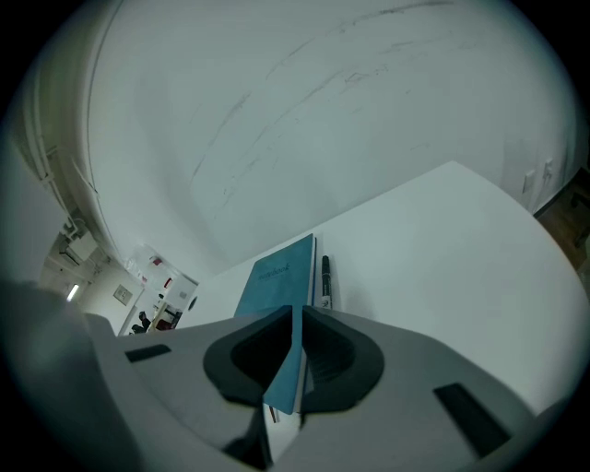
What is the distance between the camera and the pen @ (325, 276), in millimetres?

approx. 152 millimetres

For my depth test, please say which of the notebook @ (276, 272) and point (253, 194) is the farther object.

point (253, 194)

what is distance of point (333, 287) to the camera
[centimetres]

approx. 14.4 centimetres

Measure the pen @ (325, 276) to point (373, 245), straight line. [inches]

approx. 2.5 inches

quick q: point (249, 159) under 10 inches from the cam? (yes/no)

no

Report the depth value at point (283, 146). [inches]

approx. 13.1 inches

